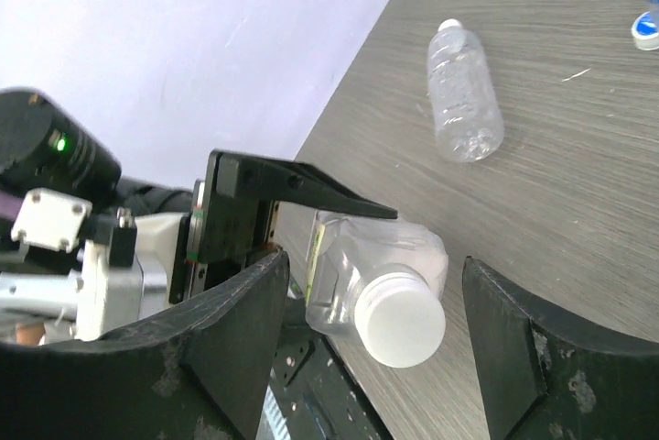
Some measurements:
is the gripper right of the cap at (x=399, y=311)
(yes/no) no
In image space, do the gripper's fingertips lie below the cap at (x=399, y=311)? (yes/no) no
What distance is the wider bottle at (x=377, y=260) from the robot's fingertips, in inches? approx 2.3 in
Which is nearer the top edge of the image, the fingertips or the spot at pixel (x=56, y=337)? the fingertips
